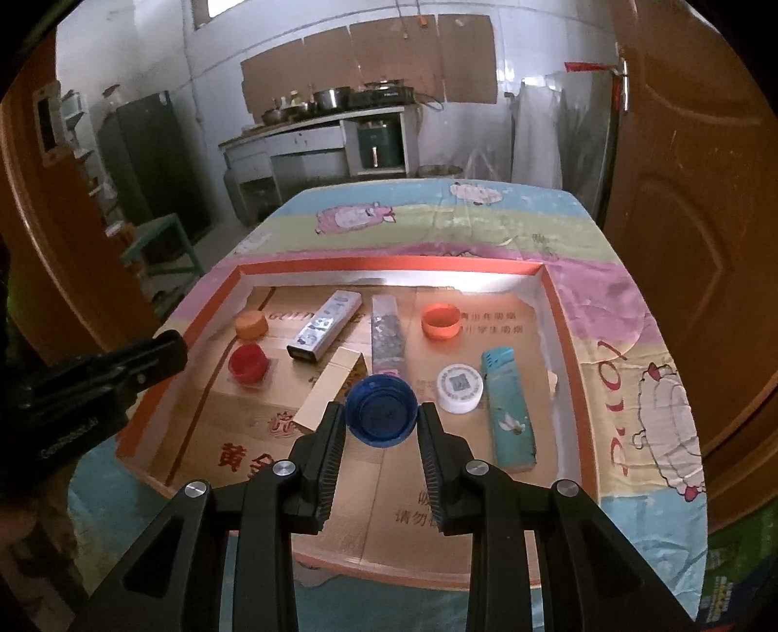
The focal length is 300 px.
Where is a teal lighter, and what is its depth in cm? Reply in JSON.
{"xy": [508, 413], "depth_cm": 15.6}
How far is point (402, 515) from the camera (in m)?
0.14
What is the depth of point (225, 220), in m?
2.41
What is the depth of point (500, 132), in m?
1.48
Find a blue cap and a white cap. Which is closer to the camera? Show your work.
Blue cap: at (380, 410), depth ≈ 11.8 cm
White cap: at (460, 387), depth ≈ 17.1 cm
Compare the depths: 11.8 < 17.1
Closer: blue cap
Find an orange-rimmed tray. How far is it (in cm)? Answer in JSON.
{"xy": [558, 311], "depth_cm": 18.8}
